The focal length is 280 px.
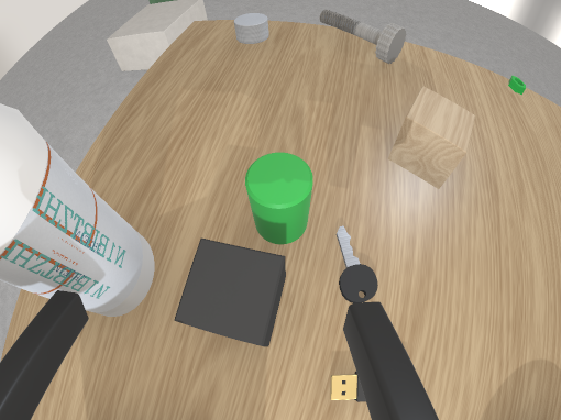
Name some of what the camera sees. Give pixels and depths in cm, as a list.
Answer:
- nut (517, 85): 21.4 cm
- block (233, 291): 10.3 cm
- bottle (17, 202): 5.5 cm
- cube (432, 137): 13.8 cm
- cylinder (279, 196): 11.4 cm
- bolt (386, 40): 20.0 cm

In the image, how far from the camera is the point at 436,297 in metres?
0.13

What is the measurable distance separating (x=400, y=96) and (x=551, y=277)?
181mm

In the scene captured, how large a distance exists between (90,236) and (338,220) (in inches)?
4.81

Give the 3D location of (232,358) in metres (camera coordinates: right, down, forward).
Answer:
(-0.022, 0.072, 0.122)

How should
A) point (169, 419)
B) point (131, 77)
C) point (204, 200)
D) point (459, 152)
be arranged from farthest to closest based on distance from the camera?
1. point (131, 77)
2. point (204, 200)
3. point (459, 152)
4. point (169, 419)

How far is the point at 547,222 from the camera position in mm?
150

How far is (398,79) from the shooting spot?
0.22 meters

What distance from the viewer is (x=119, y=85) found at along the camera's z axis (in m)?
1.71

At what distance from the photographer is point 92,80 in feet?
5.90

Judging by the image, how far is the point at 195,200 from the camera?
0.16m

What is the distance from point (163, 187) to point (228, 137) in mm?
54

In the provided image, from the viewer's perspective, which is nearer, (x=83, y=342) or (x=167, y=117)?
(x=83, y=342)

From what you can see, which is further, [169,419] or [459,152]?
[459,152]

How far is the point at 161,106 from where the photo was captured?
0.21 metres

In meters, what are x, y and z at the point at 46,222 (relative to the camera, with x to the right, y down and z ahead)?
(-0.072, 0.003, 0.067)

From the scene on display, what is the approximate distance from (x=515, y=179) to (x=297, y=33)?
0.24 meters

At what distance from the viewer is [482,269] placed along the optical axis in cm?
13.8
